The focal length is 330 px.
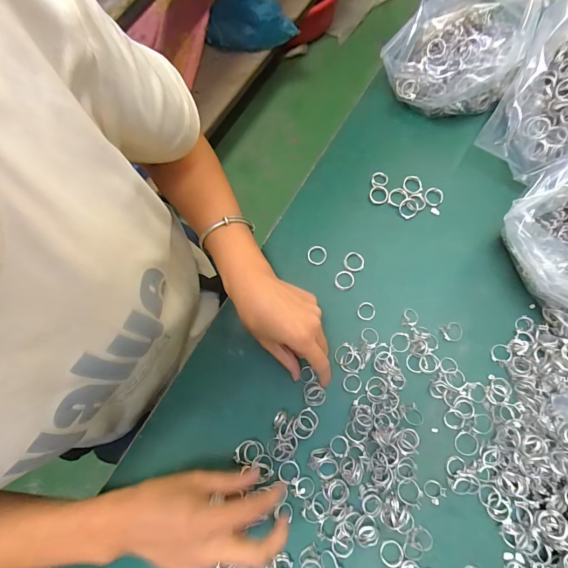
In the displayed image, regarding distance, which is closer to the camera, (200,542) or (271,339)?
(200,542)

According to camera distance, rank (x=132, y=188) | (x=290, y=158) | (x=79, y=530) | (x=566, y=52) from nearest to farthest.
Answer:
(x=132, y=188) → (x=79, y=530) → (x=566, y=52) → (x=290, y=158)

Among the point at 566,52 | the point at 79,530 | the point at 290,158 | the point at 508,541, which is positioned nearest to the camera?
the point at 79,530

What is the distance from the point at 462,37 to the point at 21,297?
0.500 meters

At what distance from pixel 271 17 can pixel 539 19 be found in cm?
89.2

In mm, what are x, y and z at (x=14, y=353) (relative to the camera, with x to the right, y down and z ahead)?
(-151, 40, 198)

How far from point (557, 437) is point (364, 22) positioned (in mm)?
1569

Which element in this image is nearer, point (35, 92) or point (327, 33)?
point (35, 92)

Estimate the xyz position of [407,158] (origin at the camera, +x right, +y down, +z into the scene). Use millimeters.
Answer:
(153, -152, 410)

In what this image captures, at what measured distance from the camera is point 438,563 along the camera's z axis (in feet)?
0.964

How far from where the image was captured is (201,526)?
242mm

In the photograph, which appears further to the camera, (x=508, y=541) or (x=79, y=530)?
(x=508, y=541)

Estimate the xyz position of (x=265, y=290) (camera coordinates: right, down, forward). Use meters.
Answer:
(-0.017, 0.007, 0.319)

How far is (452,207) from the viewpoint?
392mm

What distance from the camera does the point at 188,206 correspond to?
1.150 feet

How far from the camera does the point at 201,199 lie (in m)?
0.345

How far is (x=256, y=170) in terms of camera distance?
1.289 meters

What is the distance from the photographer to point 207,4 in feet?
3.667

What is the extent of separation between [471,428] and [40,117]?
414 mm

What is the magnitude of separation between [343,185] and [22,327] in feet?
1.120

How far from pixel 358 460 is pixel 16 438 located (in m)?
0.272

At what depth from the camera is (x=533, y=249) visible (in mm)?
290

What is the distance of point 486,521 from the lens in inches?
11.76
